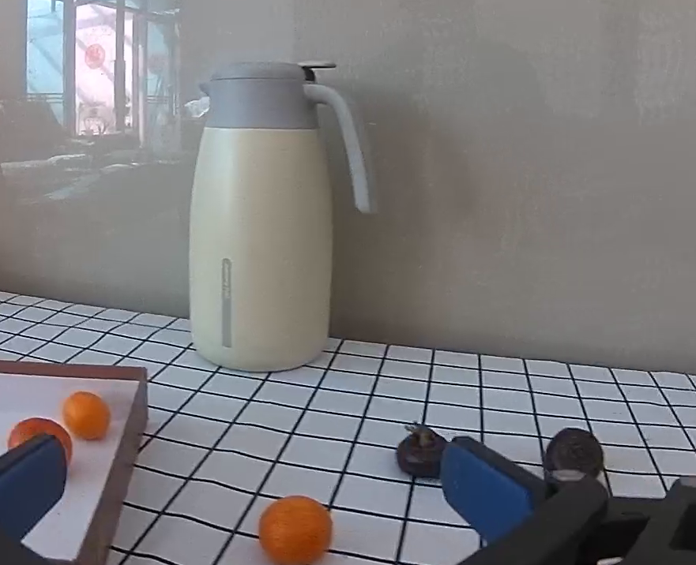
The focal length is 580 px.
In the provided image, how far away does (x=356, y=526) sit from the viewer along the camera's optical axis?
1.086 feet

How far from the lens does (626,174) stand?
55.2 centimetres

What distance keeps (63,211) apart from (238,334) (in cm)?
34.7

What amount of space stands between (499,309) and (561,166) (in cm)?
16.2

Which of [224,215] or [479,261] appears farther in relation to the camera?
[479,261]

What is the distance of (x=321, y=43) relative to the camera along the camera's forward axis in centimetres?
58.1

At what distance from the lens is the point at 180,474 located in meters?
0.366

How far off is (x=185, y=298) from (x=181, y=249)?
0.059 meters

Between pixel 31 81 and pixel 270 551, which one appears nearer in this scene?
pixel 270 551

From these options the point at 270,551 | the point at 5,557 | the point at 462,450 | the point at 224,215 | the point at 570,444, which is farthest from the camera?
the point at 224,215

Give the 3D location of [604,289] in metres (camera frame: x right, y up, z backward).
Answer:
(0.274, -0.006, -0.583)

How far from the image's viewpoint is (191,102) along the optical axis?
0.622 meters

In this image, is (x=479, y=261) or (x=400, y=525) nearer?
(x=400, y=525)

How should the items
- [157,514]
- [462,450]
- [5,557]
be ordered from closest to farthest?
1. [5,557]
2. [462,450]
3. [157,514]

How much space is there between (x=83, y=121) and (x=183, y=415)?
1.373ft

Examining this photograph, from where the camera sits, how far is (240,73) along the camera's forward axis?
18.53 inches

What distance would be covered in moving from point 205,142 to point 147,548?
0.351m

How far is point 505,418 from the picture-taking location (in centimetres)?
47.0

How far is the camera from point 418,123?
1.910ft

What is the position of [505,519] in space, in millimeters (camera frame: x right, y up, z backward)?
(32, -45, -105)

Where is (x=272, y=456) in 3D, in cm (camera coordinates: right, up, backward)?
(-5.1, -12.2, -39.8)

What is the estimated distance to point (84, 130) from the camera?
655mm

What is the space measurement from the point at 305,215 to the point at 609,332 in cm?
35.0
